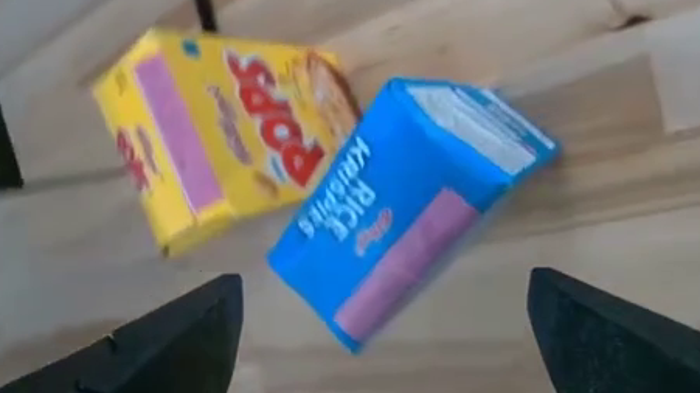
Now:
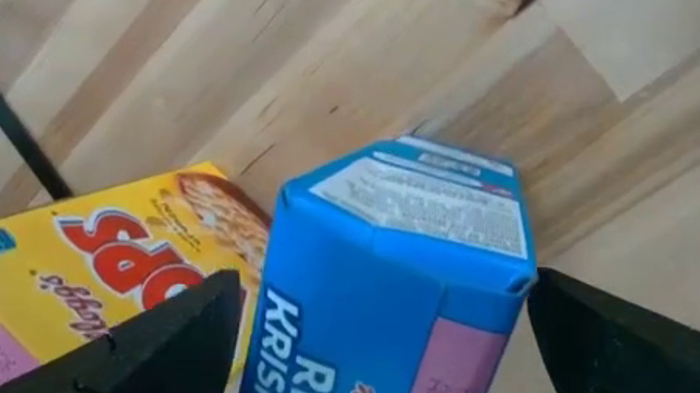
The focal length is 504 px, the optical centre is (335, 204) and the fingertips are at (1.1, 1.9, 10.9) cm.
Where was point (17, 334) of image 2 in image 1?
[190, 112]
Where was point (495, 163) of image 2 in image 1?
[544, 136]
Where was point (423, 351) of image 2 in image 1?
[428, 203]
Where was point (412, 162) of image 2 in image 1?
[479, 105]
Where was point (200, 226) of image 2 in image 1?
[311, 97]
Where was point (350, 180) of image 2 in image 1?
[430, 94]
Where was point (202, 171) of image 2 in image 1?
[326, 59]
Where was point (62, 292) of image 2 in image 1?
[218, 98]
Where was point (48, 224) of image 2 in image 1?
[220, 51]
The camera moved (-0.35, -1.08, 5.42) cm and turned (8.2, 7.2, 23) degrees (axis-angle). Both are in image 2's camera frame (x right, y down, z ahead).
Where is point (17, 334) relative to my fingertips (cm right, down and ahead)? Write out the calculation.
In image 1: (190, 112)
Lens distortion: small
With the camera's turn undone = (190, 112) rotated by (-8.2, -7.2, -23) degrees = (110, 260)
Disparity in x = 110 - 17 = 93 px
Pixels from centre = 110 - 335 = -225 px
Depth = (focal length · move right - pixels from centre · move ahead) / disparity = (504 · (-0.35) - (-225) · 5.42) / 93 = (-176.4 - (-1219.5)) / 93 = 1043.1 / 93 = 11.2 cm
Right of the camera = (x - centre x) · depth / focal length = (17 - 335) · 11.2 / 504 = -7.1 cm
Down from the camera = (y - centre y) · depth / focal length = (334 - 204) · 11.2 / 504 = 2.9 cm
Offset = (right, down, depth) - fingertips = (-7.1, 2.9, 11.2) - (1.1, 1.9, 10.9) = (-8.2, 1.0, 0.3) cm
Between the fingers? no
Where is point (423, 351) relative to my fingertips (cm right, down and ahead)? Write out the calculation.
In image 1: (428, 203)
Lens distortion: small
With the camera's turn undone = (428, 203) rotated by (-8.2, -7.2, -23) degrees = (372, 250)
Disparity in y = 250 - 351 = -101 px
Pixels from centre = 250 - 204 = 46 px
Depth = (focal length · move down - pixels from centre · move ahead) / disparity = (504 · (-1.08) - 46 · 5.42) / (-101) = (-544.32 - 249.32) / (-101) = -793.64 / (-101) = 7.9 cm
Right of the camera = (x - centre x) · depth / focal length = (423 - 335) · 7.9 / 504 = 1.4 cm
Down from the camera = (y - centre y) · depth / focal length = (351 - 204) · 7.9 / 504 = 2.3 cm
Offset = (right, down, depth) - fingertips = (1.4, 2.3, 7.9) - (1.1, 1.9, 10.9) = (0.3, 0.4, -3.0) cm
Between the fingers? maybe
